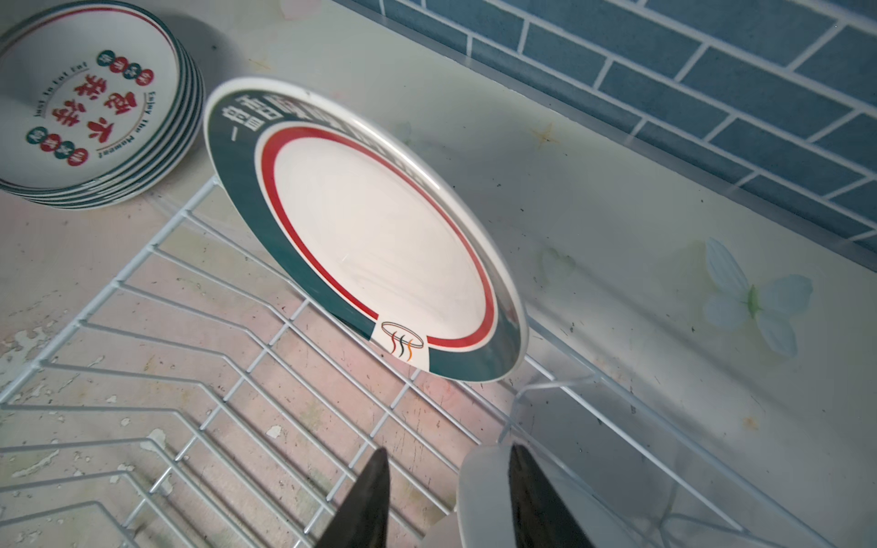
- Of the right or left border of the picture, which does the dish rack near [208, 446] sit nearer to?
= left
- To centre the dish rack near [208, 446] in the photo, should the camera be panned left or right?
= left
